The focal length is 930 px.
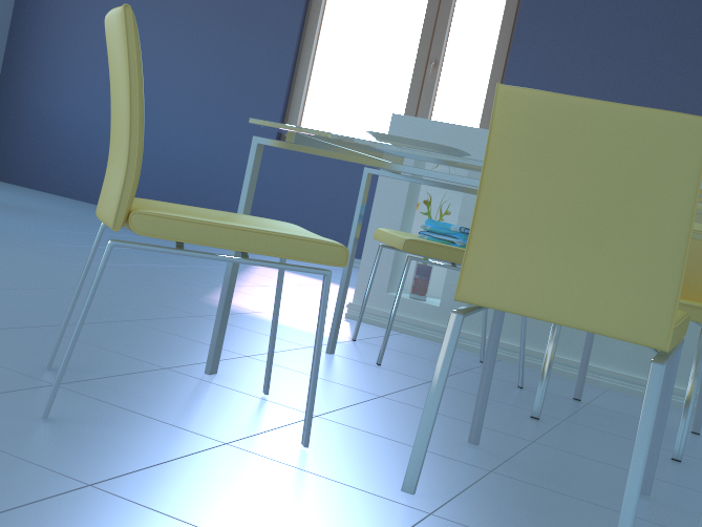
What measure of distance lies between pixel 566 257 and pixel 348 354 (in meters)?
1.38

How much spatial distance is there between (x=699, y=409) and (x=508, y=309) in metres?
1.36

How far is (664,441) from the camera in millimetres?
2449

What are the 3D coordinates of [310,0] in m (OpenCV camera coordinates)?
(-0.27, -1.77, 6.21)

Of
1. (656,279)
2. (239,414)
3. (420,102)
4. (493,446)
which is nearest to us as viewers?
(656,279)

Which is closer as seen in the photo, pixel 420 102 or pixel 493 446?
pixel 493 446

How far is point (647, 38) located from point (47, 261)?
11.7ft

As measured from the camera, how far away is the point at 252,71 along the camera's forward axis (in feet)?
20.7

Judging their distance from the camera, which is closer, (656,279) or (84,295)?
(656,279)

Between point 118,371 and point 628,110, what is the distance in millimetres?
1197

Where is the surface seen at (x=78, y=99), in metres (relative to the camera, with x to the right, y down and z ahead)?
(-2.00, -1.21, 6.92)

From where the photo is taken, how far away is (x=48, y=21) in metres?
7.05

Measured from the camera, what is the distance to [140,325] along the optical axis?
8.43ft

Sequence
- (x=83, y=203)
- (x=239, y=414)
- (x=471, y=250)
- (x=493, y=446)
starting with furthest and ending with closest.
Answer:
(x=83, y=203) → (x=493, y=446) → (x=239, y=414) → (x=471, y=250)

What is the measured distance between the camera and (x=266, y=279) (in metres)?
4.30

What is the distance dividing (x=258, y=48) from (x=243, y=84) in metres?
0.26

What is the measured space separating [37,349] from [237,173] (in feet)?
14.3

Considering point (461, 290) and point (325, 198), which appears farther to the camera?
point (325, 198)

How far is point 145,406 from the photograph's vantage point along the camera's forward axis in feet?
5.85

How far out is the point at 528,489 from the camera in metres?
1.74

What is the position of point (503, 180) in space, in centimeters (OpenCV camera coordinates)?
(25, -14, 153)

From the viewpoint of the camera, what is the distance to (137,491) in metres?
1.34

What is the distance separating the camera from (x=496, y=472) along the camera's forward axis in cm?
181
